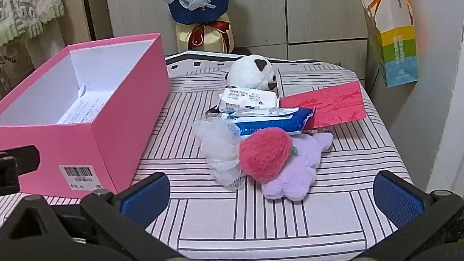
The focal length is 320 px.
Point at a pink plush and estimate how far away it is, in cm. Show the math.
Location: (266, 150)
Edge pixels: (248, 174), (279, 128)
Apparent size = √((279 - 248)² + (174 - 128)²) = 55 px
Actual size ≈ 5.7 cm
Depth = focal length · actual size / apparent size = 320 · 5.7 / 55 = 33.2 cm
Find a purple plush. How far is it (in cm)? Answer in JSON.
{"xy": [297, 177], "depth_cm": 32.8}
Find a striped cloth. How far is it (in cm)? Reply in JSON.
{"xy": [207, 221], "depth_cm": 30.9}
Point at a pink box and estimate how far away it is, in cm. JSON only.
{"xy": [89, 108], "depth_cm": 52.0}
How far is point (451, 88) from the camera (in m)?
0.688
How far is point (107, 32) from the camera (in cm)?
133.5
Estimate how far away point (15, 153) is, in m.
0.158
